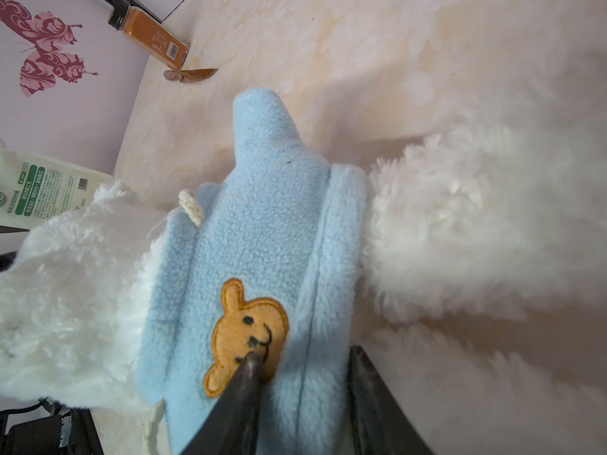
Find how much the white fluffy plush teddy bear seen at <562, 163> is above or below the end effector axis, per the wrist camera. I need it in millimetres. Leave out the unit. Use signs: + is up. 57
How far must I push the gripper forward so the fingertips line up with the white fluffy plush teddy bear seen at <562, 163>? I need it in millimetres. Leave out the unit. 43
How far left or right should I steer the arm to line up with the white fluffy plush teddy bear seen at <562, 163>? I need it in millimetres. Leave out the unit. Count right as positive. 111
